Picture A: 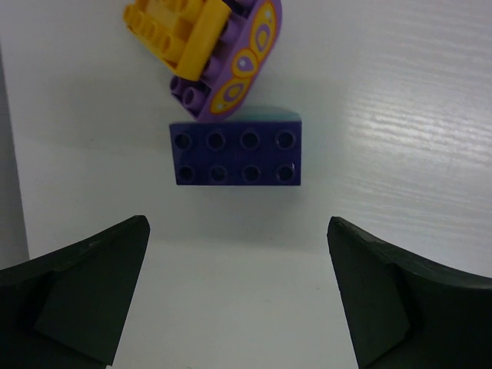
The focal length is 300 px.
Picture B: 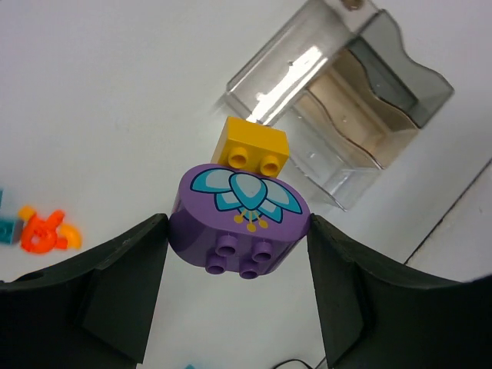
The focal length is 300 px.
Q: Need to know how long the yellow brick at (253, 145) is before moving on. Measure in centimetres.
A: 3.5
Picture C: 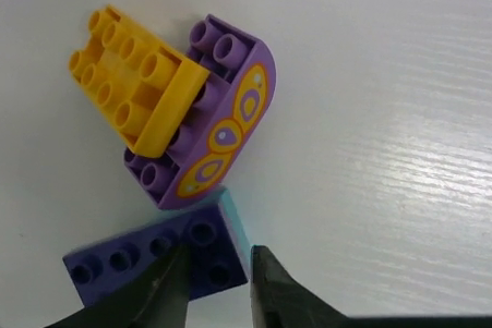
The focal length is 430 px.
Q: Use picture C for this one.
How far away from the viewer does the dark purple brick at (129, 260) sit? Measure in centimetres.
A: 15.2
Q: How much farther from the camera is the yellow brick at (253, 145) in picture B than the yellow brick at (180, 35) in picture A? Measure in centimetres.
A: 2.2
